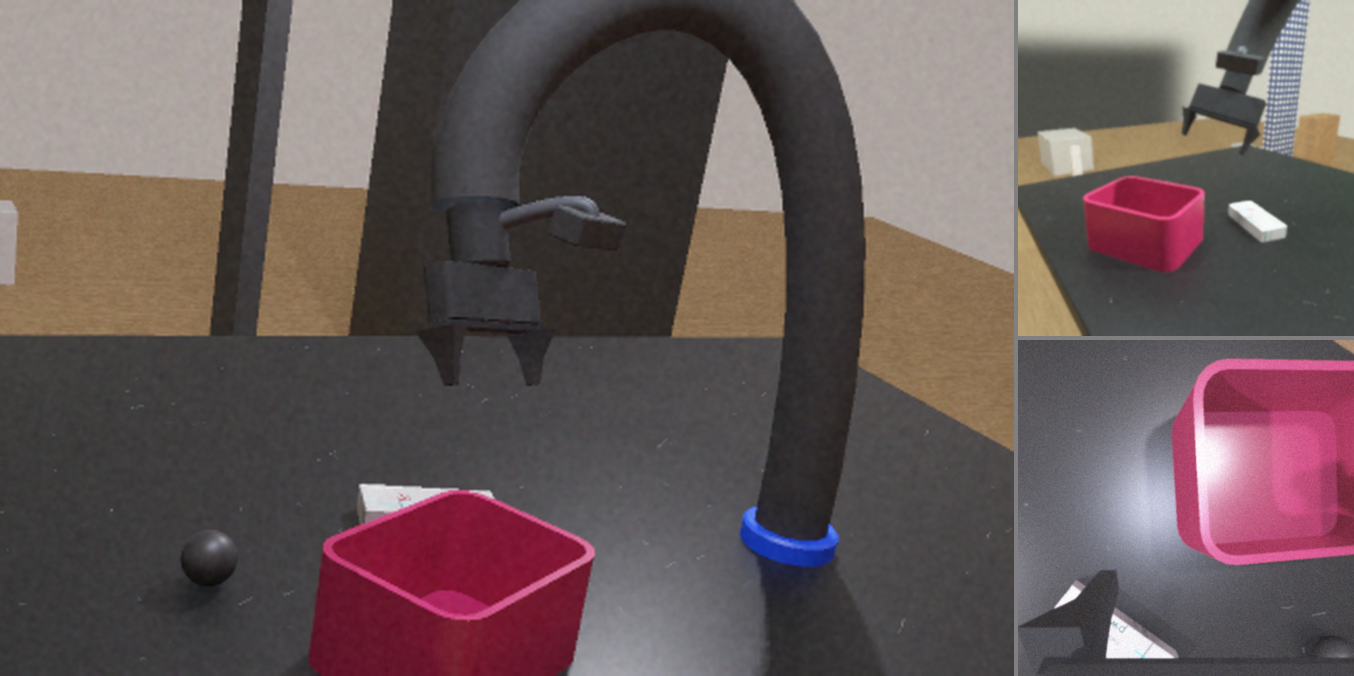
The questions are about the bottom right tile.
Prompt: Are my finger tips less than 6 in off from the bin located at (1298, 459)? Return JSON.
Response: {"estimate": false}

